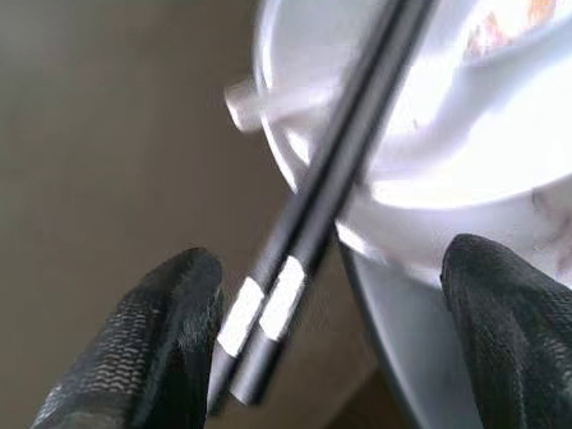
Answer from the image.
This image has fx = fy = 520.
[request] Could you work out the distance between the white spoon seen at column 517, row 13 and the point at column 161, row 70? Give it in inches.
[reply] About 8.6 in apart.
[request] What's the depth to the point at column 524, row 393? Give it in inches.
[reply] The point at column 524, row 393 sits about 2.7 in away.
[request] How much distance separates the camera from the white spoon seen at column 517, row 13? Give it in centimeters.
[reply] Its depth is about 14.5 cm.
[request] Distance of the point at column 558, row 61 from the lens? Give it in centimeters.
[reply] Close to 13.6 cm.
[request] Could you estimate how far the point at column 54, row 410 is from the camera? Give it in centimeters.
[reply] Somewhere near 6.0 cm.
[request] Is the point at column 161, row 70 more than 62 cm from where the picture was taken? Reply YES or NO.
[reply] NO.
